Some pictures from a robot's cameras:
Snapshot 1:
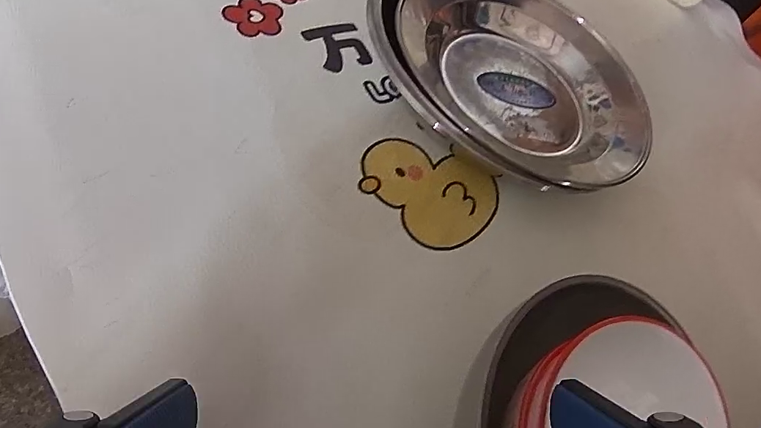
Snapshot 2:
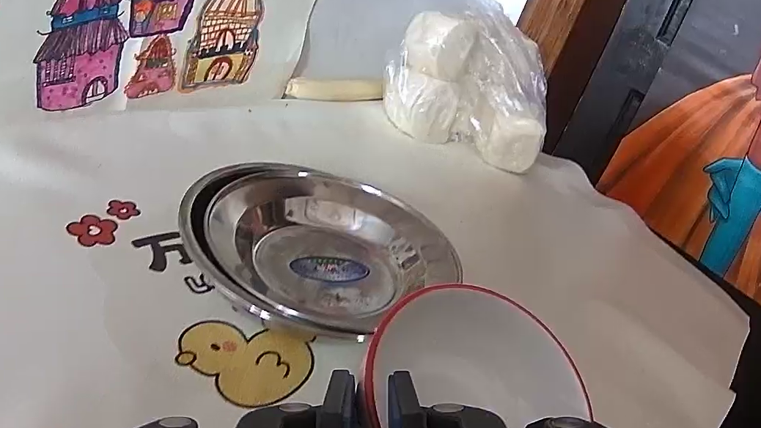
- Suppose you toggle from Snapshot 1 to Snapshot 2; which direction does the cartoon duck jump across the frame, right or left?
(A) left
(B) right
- (A) left
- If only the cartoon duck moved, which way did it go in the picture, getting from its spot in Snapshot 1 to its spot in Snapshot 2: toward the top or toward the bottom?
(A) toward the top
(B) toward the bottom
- (B) toward the bottom
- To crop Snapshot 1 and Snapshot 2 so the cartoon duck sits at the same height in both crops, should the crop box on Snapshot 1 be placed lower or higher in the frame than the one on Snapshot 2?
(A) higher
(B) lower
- (A) higher
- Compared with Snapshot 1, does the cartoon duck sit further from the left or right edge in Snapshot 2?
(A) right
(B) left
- (A) right
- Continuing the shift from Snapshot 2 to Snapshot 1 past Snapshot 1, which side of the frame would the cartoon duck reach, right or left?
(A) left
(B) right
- (B) right
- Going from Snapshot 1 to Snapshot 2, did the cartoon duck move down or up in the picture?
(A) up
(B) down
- (B) down
